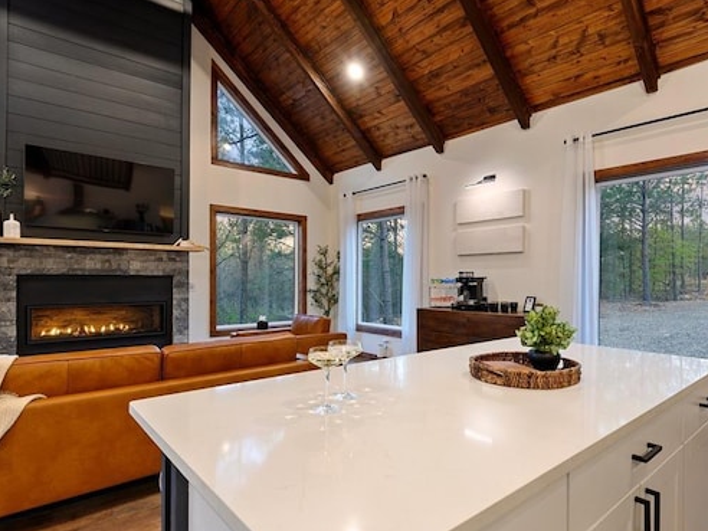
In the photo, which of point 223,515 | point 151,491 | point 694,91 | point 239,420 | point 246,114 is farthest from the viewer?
point 246,114

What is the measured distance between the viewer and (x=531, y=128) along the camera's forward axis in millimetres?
4577

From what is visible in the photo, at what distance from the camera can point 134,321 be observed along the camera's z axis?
5195 mm

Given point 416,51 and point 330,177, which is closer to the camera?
point 416,51

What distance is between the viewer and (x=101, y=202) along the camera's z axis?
4.94 m

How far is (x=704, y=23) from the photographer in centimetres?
322

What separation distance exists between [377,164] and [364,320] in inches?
93.5

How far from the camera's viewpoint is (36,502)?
6.54 ft

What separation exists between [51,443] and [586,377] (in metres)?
2.32

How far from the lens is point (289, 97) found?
619 centimetres

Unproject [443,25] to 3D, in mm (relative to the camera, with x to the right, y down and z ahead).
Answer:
(892, -2372, 4249)

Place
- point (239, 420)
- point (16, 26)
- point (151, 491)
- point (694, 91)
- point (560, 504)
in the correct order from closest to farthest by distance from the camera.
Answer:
point (560, 504), point (239, 420), point (151, 491), point (694, 91), point (16, 26)

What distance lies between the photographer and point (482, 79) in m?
4.54

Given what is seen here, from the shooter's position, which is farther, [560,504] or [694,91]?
[694,91]

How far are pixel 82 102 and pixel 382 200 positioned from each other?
3.84 m

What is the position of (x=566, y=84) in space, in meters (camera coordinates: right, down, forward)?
(2.07, -1.77, 4.15)

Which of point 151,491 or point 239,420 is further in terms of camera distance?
point 151,491

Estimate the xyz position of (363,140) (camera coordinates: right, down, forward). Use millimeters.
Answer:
(137, -1751, 6024)

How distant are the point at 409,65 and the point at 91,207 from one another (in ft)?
12.8

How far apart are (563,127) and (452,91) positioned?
129 centimetres

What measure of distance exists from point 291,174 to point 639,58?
15.4ft

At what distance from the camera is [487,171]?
501 cm

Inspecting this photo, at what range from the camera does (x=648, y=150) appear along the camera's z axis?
370 centimetres
